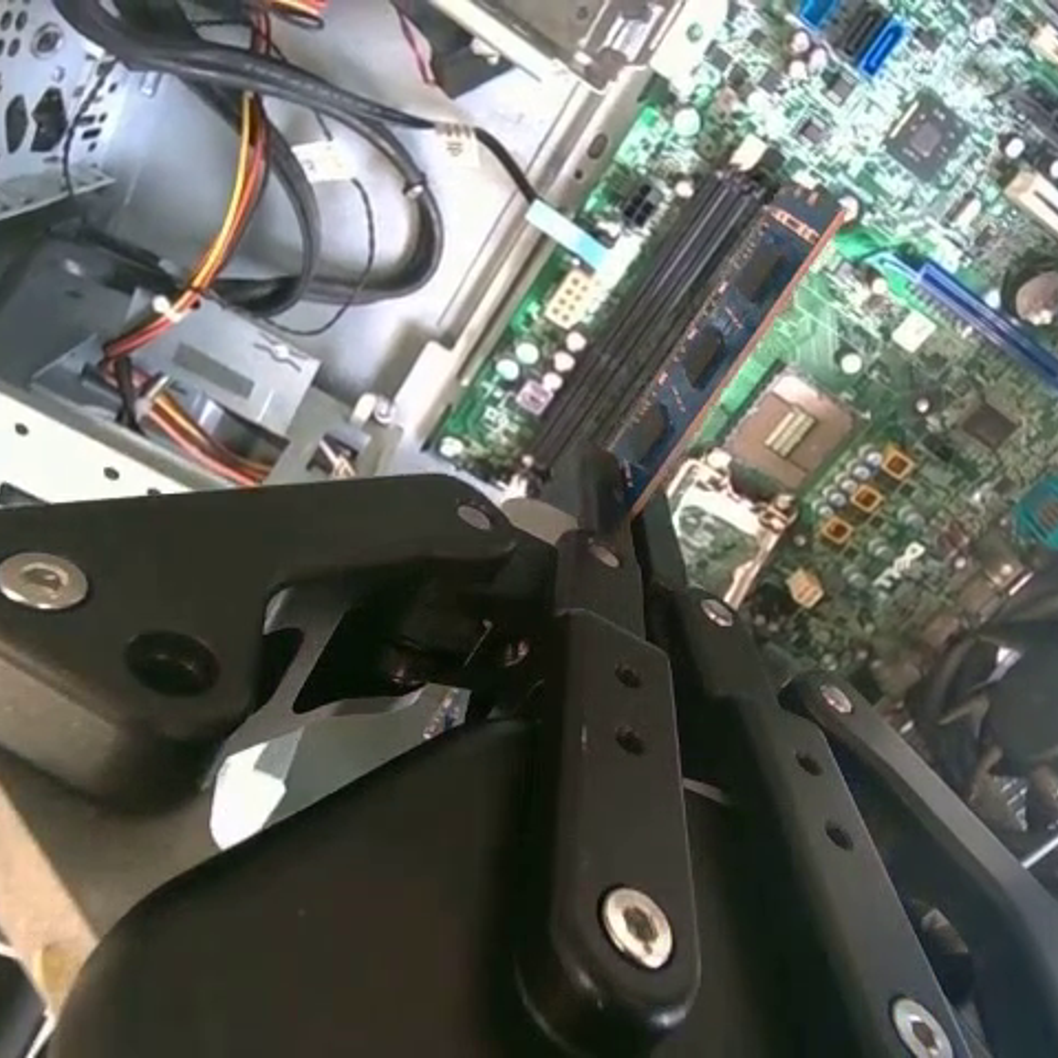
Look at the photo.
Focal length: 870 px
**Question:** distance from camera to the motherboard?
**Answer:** 0.327 m

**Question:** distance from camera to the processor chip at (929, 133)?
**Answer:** 0.297 m

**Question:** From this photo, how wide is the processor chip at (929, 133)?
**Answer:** 0.022 m

